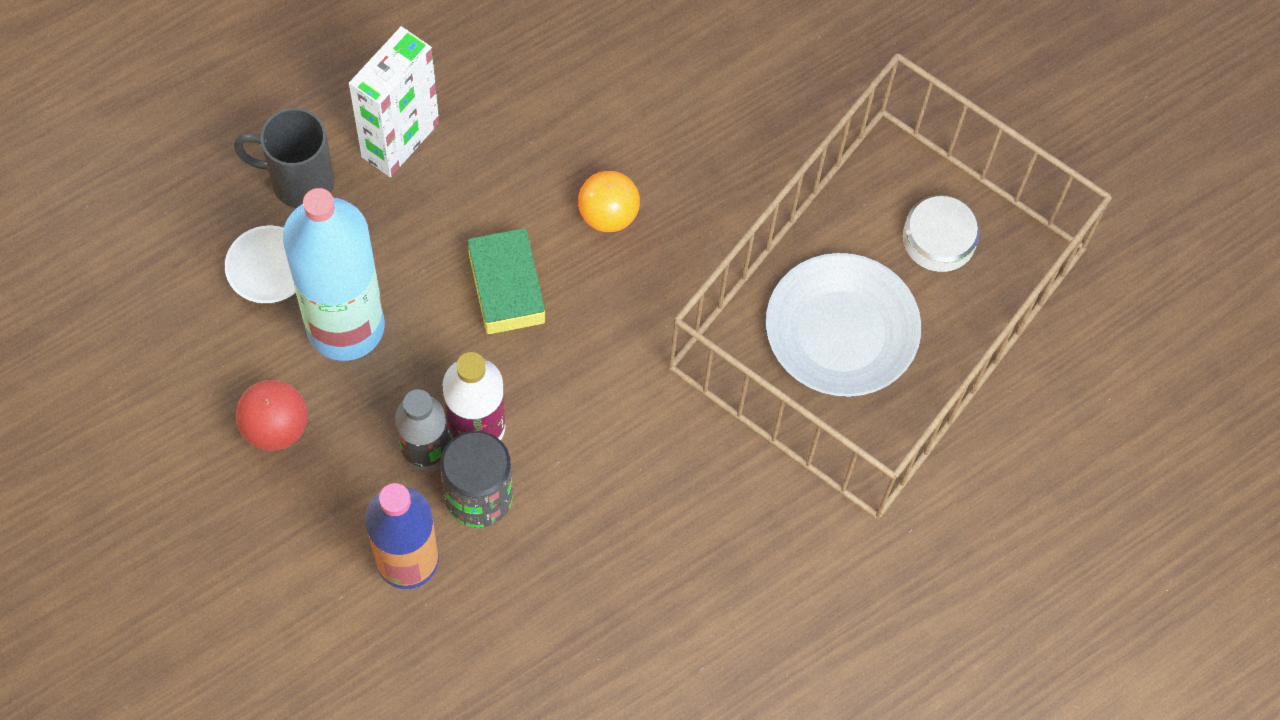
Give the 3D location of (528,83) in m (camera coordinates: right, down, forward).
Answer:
(-0.131, -0.325, 2.685)

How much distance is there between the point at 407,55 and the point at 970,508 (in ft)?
2.595

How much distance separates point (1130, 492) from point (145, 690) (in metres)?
1.086

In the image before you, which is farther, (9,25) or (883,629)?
(9,25)

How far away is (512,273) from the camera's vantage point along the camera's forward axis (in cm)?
254.9

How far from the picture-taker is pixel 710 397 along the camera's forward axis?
2.534 meters

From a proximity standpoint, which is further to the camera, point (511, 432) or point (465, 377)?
point (511, 432)

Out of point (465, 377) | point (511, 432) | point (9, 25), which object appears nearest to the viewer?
point (465, 377)

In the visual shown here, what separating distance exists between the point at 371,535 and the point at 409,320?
1.093 feet

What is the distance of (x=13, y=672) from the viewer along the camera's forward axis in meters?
2.398

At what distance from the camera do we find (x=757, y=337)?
101.24 inches

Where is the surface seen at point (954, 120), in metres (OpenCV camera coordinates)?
(0.370, -0.282, 2.685)

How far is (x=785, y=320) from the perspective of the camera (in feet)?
8.425

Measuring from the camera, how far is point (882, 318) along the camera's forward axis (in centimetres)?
258.1

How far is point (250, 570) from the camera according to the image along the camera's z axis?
2.449 meters

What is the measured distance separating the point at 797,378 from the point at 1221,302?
1.653 feet

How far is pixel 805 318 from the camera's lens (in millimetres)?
2578
